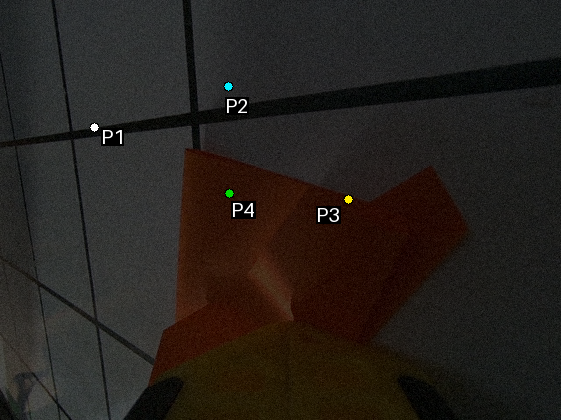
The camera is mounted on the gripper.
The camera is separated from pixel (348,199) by 7.6 cm.
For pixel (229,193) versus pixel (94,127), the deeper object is pixel (94,127).
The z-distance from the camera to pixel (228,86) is 9.5 cm.
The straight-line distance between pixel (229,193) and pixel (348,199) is 3.7 cm.
